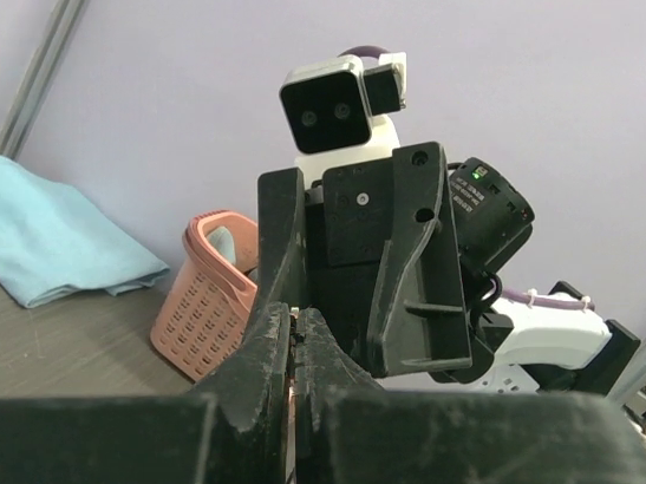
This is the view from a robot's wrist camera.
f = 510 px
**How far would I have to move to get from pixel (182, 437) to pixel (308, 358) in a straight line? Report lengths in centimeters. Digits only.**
6.9

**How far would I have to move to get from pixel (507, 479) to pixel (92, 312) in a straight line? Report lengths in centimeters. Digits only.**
74.1

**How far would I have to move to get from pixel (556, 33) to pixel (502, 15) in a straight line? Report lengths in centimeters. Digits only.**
7.3

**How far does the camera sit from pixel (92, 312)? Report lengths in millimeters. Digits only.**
689

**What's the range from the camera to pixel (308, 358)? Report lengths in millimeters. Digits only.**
100

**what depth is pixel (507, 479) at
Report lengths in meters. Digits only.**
0.031

